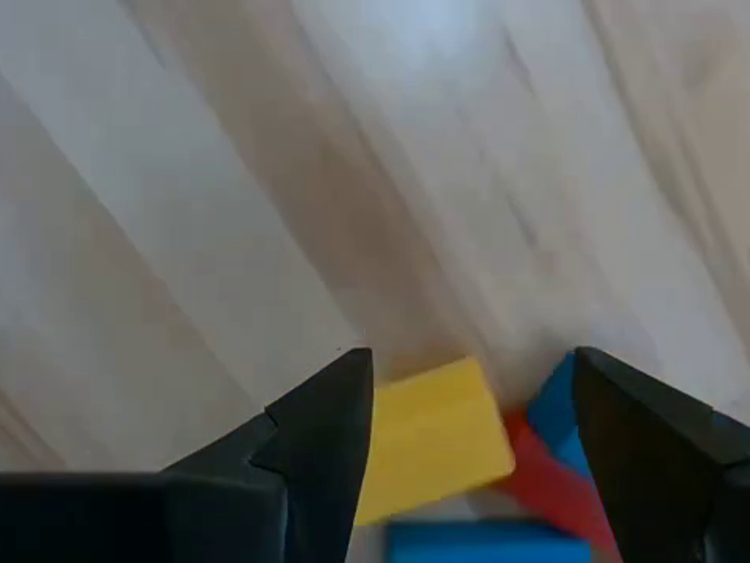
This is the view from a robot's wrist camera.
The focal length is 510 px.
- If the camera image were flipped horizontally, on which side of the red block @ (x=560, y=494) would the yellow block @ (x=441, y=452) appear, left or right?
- right
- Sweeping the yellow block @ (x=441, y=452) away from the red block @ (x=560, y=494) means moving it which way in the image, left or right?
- left
